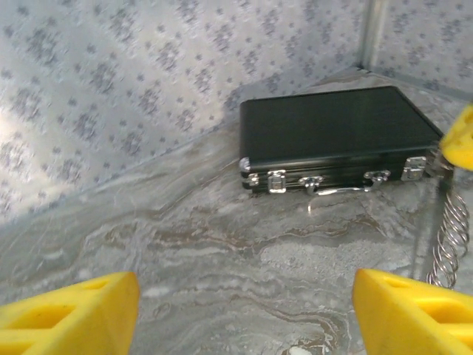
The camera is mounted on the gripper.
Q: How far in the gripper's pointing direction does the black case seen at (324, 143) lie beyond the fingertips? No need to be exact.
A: 13 inches.
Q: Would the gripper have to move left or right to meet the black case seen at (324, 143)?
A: Right.
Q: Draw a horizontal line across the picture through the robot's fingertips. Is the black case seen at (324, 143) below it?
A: No.
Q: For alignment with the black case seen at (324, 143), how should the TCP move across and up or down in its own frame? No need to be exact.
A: Right: 5 inches, then down: 3 inches.
